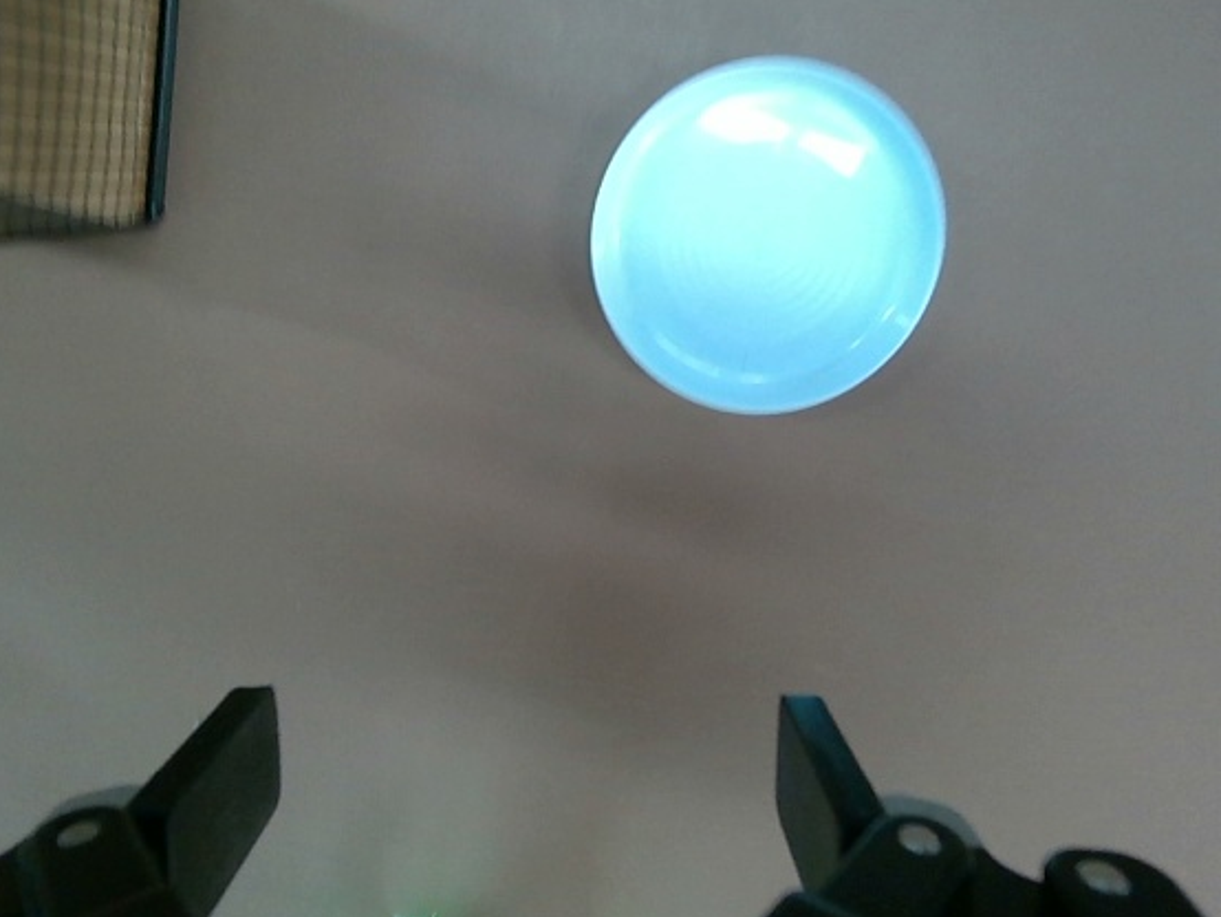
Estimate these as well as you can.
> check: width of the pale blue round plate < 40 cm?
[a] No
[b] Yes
b
